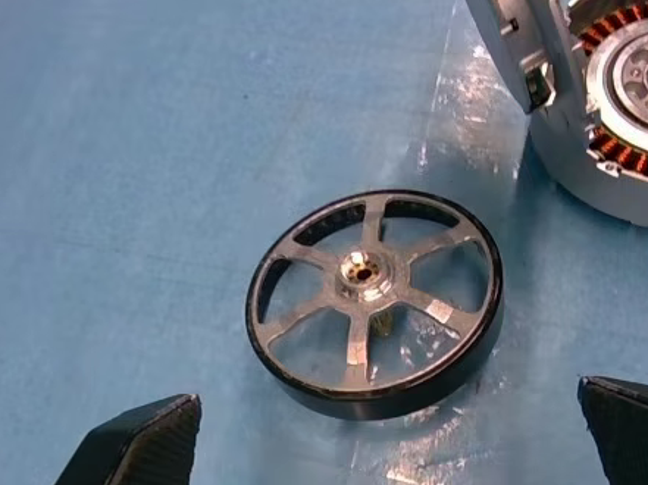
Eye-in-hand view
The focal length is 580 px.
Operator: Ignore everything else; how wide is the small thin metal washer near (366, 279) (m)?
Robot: 0.080
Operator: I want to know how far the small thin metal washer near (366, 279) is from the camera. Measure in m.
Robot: 0.179
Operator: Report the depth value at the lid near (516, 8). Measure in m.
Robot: 0.135
